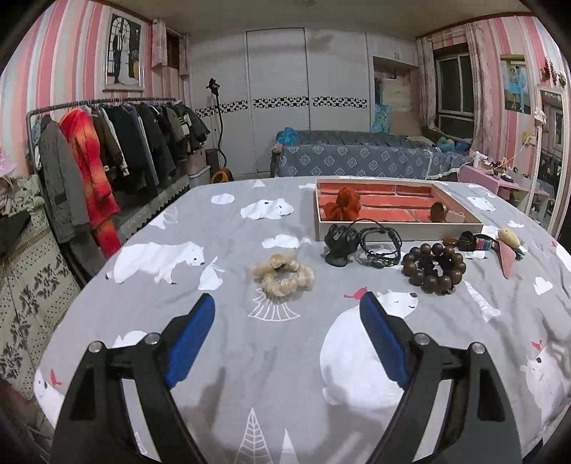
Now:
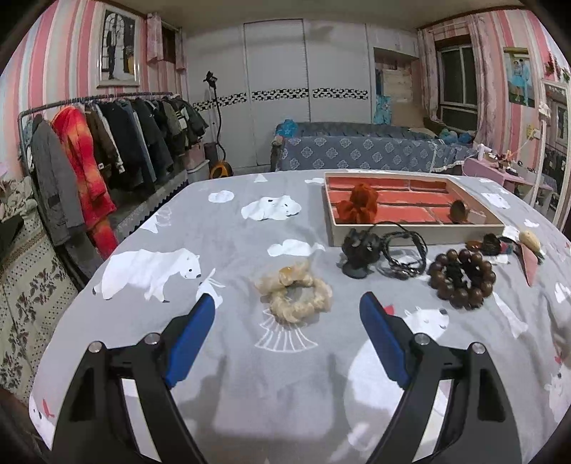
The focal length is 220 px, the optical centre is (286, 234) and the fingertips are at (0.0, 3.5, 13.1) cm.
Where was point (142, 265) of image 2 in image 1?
[152, 255]
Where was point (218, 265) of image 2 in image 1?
[219, 254]
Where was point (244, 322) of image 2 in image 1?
[240, 298]
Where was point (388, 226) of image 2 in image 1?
[366, 222]
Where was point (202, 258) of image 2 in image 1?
[205, 250]
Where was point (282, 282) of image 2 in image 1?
[272, 265]
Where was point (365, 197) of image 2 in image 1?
[347, 199]
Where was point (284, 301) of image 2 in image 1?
[273, 280]
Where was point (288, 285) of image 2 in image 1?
[277, 268]
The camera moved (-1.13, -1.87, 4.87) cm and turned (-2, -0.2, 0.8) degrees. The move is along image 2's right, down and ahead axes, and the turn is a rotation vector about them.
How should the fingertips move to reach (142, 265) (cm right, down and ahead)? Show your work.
Same point in image 1: (152, 255)
Lens distortion: too large to triangulate
Depth by eye: about 27.9 cm
Right of the camera: about -21.6 cm
Down from the camera: about 4.6 cm
From the fingertips = (right, down, depth) - fingertips = (-21.6, 4.6, 27.9) - (0.0, 3.5, 13.1) = (-21.6, 1.1, 14.8) cm
Is that point where the fingertips would close? no
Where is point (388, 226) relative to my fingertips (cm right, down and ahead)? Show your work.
Same point in image 1: (366, 222)
Lens distortion: too large to triangulate
Depth by eye: about 26.9 cm
Right of the camera: about 13.6 cm
Down from the camera: about -1.1 cm
From the fingertips = (right, down, depth) - fingertips = (13.6, -1.1, 26.9) - (0.0, 3.5, 13.1) = (13.6, -4.6, 13.8) cm
Is that point where the fingertips would close? no
